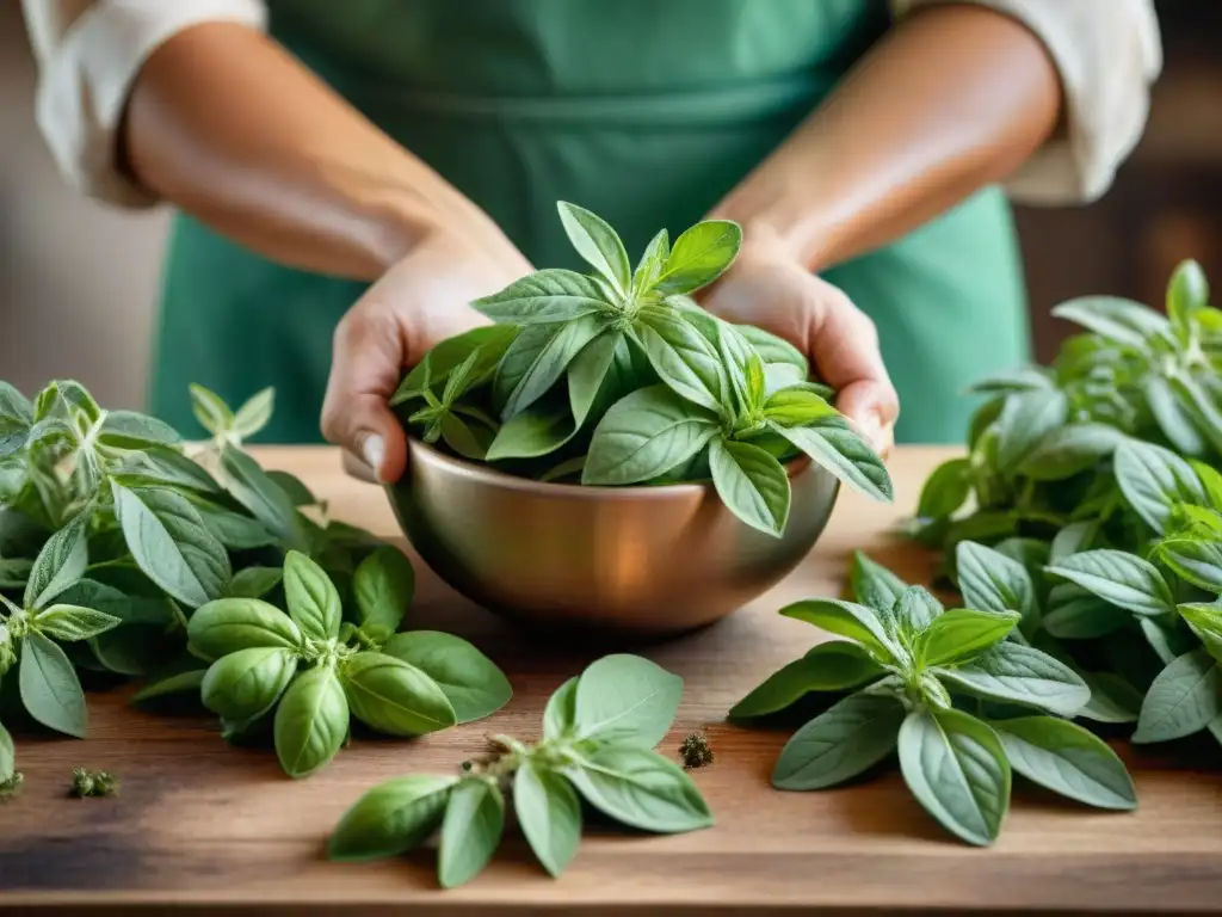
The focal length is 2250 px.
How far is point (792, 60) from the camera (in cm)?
127.0
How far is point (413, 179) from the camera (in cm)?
111.4
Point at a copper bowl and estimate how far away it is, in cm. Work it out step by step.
Position in the image: (599, 546)
Endpoints: (405, 530), (804, 557)
Size in pixels = √((804 − 405)² + (557 − 530)²) = 400 px
Actual size ≈ 15.5 cm
Depth = focal length × actual size / size in pixels = 2250 × 15.5 / 400 = 87.2 cm
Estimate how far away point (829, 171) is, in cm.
114.6
